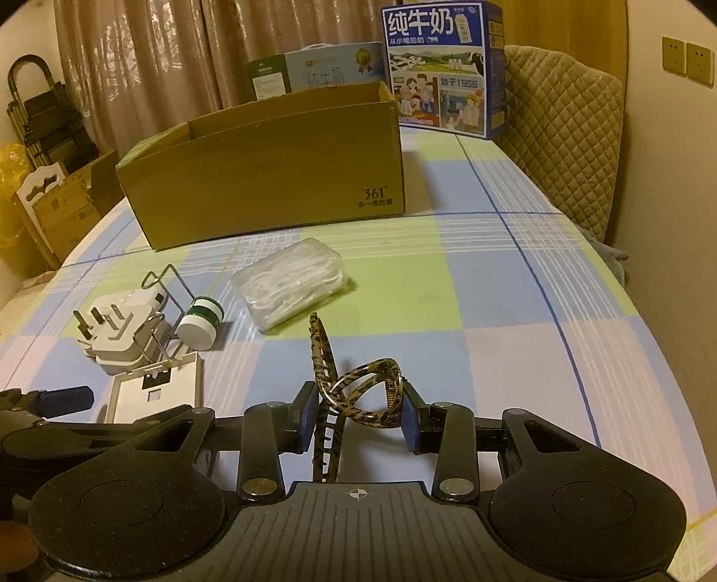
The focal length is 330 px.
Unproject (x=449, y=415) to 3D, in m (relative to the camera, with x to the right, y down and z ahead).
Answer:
(0.026, 0.030, 0.089)

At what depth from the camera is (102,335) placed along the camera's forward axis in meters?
0.234

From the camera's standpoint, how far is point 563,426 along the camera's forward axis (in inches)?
6.41

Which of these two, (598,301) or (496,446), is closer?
(496,446)

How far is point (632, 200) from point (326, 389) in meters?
0.958

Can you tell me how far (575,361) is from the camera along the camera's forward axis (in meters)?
0.194

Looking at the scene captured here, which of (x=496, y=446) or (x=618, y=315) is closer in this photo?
(x=496, y=446)

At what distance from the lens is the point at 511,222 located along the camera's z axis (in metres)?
0.331

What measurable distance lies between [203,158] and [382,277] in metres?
0.229

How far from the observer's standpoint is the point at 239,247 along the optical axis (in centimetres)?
36.2

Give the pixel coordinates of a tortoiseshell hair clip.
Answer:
(359, 394)

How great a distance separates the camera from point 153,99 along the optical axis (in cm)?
124.3

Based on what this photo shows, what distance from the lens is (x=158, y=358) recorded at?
247 mm

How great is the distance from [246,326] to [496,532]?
0.249 metres

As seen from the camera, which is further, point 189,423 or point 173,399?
point 173,399

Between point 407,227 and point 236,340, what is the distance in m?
0.206

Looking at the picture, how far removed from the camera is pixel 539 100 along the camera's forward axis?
0.551m

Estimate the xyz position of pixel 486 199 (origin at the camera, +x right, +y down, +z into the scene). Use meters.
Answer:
(0.156, -0.134, 0.372)
